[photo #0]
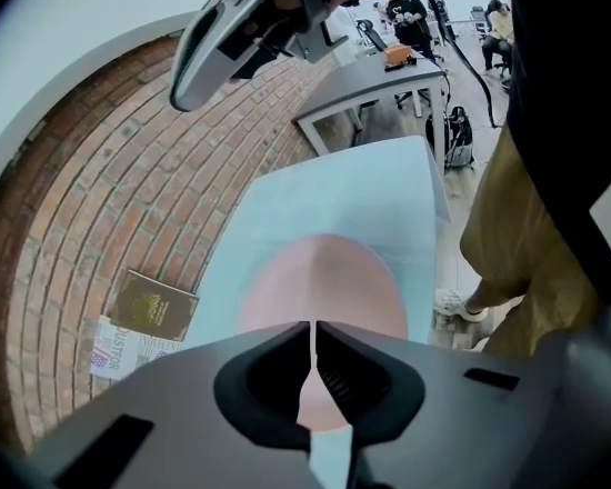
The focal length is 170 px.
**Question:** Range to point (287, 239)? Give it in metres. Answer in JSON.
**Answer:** {"result_m": 0.385}

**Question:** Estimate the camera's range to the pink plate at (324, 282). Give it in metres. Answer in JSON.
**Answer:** {"result_m": 0.261}

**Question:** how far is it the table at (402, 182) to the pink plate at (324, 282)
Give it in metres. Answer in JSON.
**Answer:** {"result_m": 0.236}

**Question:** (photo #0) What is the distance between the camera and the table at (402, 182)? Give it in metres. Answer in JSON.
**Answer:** {"result_m": 0.281}

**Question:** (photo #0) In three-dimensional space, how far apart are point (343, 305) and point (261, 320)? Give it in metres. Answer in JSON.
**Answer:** {"result_m": 0.158}

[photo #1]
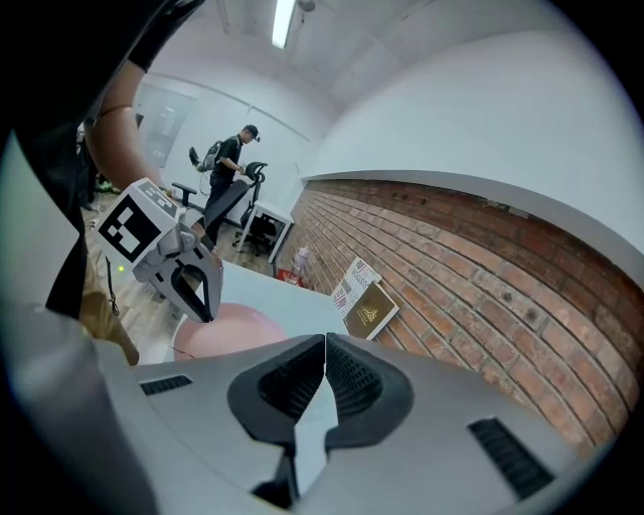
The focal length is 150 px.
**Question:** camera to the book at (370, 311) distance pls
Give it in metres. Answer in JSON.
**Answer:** {"result_m": 0.574}

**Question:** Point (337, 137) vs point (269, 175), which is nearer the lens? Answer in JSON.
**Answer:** {"result": "point (337, 137)"}

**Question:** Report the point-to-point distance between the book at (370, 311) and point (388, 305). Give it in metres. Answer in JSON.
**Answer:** {"result_m": 0.092}

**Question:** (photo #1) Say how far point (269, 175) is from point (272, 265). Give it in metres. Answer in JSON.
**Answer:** {"result_m": 1.778}

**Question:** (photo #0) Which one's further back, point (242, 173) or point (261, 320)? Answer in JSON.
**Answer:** {"result": "point (242, 173)"}

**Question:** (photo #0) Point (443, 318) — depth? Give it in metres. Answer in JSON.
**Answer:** {"result_m": 0.690}

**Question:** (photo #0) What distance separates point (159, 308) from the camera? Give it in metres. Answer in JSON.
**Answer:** {"result_m": 0.392}

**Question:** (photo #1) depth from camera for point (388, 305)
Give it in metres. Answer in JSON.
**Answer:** {"result_m": 0.512}

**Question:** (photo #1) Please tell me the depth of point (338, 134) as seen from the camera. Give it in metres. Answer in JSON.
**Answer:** {"result_m": 1.843}

